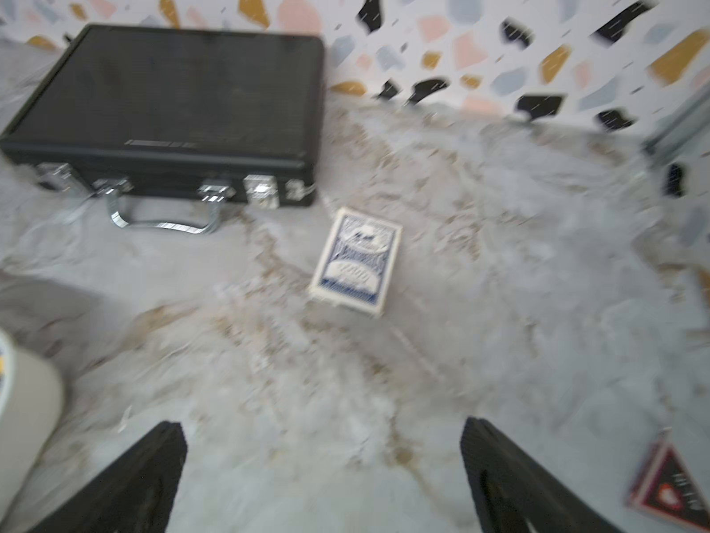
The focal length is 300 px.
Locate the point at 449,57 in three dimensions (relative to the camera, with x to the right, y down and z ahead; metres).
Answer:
(0.117, -0.247, 0.392)

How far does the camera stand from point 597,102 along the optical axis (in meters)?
0.419

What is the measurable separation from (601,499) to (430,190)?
27.5 centimetres

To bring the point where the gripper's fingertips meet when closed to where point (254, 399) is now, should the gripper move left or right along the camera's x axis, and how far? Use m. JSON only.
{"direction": "left", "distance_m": 0.072}

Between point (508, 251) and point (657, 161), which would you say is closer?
point (508, 251)

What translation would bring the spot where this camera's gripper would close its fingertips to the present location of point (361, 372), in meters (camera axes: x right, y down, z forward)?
(0.014, 0.032, 0.156)

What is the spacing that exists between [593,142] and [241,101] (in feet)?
1.400

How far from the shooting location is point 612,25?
35.5cm

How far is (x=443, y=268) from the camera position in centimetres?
30.4

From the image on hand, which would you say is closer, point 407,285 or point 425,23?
point 407,285

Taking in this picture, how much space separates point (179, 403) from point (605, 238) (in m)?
0.433

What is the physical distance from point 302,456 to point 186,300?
0.160 metres

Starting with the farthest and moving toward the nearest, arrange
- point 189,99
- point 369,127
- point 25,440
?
point 369,127
point 189,99
point 25,440

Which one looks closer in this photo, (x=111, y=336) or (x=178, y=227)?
(x=111, y=336)

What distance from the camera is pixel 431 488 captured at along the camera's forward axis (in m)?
0.222

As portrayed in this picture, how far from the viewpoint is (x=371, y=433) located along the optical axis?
0.233 metres

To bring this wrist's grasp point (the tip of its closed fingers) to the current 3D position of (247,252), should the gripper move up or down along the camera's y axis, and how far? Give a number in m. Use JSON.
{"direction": "up", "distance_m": 0.063}

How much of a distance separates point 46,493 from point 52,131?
28.1 cm

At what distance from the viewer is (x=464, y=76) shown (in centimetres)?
40.8

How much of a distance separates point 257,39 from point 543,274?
1.289ft

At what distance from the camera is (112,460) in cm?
20.3

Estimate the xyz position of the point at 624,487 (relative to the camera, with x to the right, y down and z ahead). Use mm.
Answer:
(192, 149, 239)

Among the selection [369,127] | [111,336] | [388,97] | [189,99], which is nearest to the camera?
[111,336]

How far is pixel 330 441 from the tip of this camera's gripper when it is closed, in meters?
0.151

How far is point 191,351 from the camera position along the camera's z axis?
24.2cm

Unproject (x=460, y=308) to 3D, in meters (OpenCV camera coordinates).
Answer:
(0.095, 0.036, 0.287)

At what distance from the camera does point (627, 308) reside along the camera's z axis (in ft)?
1.003
